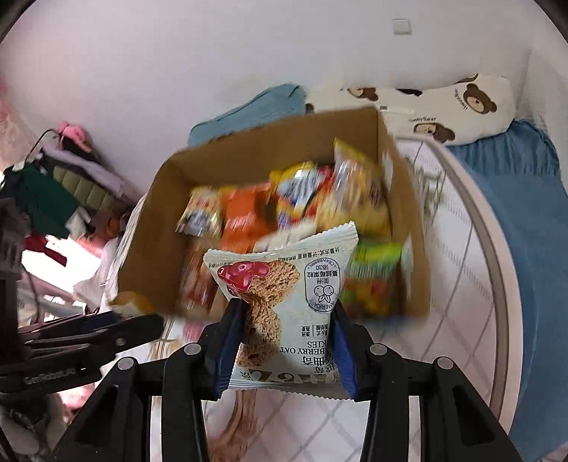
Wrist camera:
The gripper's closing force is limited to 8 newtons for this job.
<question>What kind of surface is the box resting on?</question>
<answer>A white marble-patterned surface</answer>
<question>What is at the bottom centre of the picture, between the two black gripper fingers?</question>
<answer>It is a shiny white packet with reddish-brown pictures on it.</answer>
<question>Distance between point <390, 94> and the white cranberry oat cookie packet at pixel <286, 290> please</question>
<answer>The segment joining point <390, 94> and the white cranberry oat cookie packet at pixel <286, 290> has a length of 104.8 cm.</answer>
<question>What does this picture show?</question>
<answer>A black gripper holds a shiny white packet in front of an open cardboard box filled with colourful snack packets.</answer>
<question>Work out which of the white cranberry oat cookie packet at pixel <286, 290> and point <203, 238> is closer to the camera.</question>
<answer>Of the white cranberry oat cookie packet at pixel <286, 290> and point <203, 238>, the one in front from the camera's view is the white cranberry oat cookie packet at pixel <286, 290>.</answer>
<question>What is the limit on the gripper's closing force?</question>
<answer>8 newtons</answer>
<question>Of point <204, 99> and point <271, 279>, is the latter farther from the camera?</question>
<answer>No</answer>
